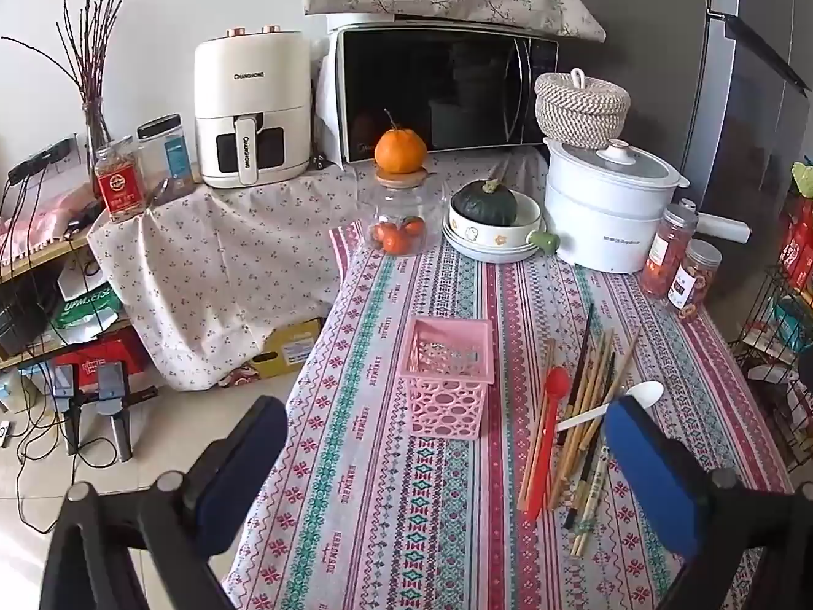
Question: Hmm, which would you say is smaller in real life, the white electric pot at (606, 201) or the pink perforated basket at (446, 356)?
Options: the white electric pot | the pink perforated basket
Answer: the pink perforated basket

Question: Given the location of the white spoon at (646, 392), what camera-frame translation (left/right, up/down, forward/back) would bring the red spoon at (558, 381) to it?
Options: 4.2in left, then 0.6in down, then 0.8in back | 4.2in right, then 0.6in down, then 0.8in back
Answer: 4.2in right, then 0.6in down, then 0.8in back

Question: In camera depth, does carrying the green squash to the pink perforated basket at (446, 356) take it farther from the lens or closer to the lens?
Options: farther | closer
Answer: closer

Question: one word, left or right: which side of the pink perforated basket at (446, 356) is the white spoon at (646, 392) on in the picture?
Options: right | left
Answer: right

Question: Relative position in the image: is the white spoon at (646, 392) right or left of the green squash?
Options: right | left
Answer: right

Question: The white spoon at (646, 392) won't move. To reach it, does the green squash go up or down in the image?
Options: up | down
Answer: down

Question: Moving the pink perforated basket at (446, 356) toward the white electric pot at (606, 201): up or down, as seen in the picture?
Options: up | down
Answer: up

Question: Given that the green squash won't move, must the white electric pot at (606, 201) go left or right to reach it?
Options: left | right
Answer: left

